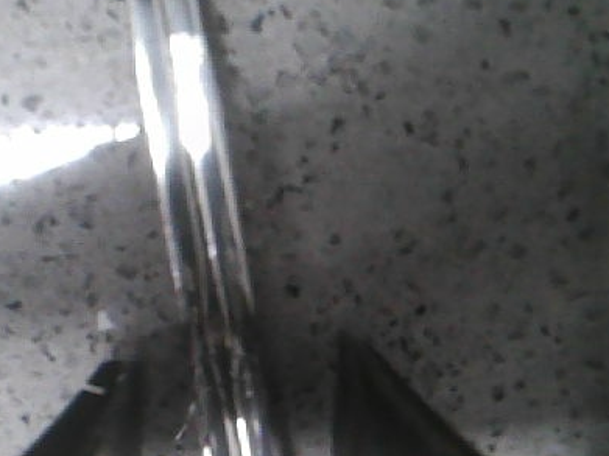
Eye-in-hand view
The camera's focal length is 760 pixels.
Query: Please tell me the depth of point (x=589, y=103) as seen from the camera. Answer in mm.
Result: The camera is 114 mm from point (x=589, y=103).
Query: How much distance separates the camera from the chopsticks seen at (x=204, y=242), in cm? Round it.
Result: It's about 12 cm away.
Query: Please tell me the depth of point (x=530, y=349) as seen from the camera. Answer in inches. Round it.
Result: Depth: 5 in.
